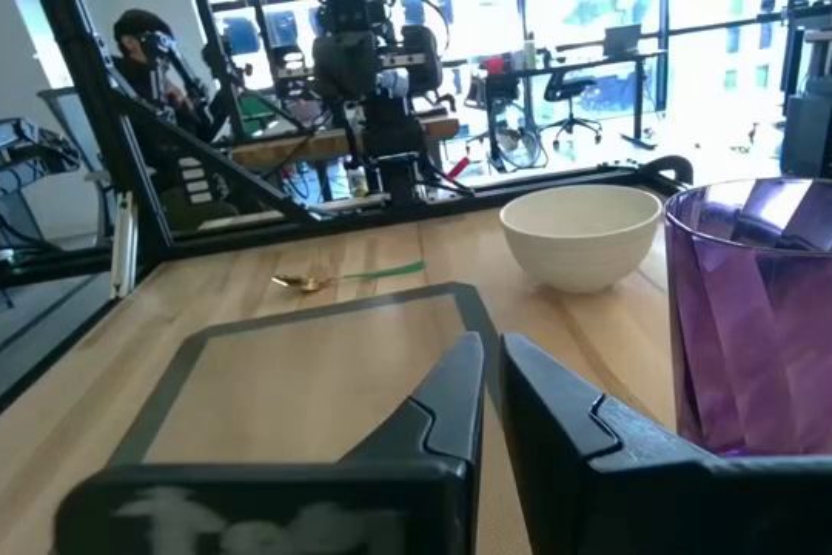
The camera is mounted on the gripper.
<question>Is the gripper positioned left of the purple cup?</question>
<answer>yes</answer>
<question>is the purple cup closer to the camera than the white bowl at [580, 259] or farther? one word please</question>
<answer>closer</answer>
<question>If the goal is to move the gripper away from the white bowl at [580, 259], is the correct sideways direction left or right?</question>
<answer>left</answer>
